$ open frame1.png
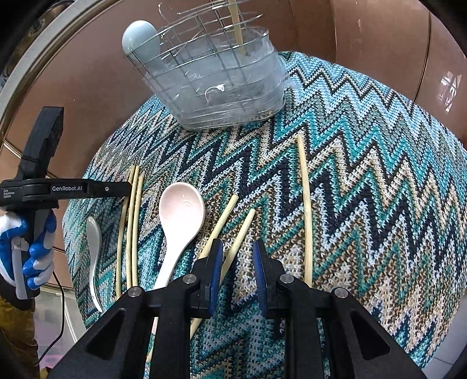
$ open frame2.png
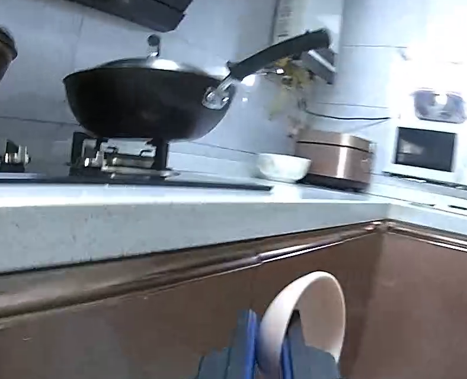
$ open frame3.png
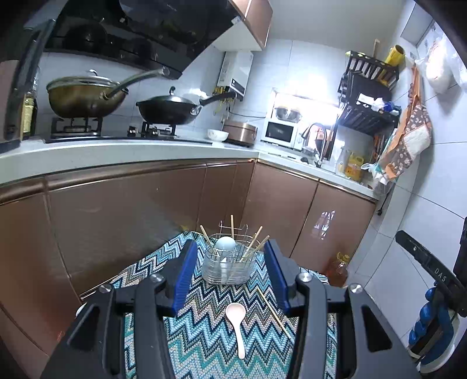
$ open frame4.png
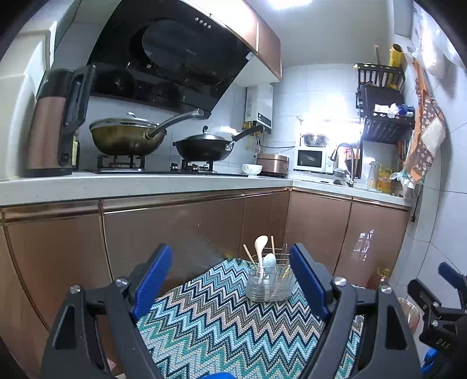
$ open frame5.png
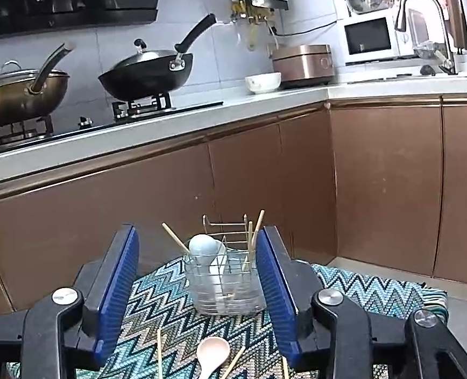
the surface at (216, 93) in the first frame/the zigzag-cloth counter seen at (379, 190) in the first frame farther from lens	The surface at (216, 93) in the first frame.
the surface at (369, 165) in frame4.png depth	128.2 centimetres.
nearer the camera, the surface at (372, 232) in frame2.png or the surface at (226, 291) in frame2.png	The surface at (226, 291) in frame2.png.
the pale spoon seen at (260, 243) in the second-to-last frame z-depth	50.8 centimetres.
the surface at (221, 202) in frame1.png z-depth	16.0 centimetres.
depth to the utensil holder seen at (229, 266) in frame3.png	44.7 centimetres.
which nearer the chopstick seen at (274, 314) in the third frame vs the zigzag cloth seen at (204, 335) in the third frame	The zigzag cloth.
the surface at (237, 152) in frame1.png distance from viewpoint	17.8 centimetres.
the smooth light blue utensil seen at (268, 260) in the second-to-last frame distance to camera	44.0 centimetres.
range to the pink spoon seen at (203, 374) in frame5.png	42.7 centimetres.
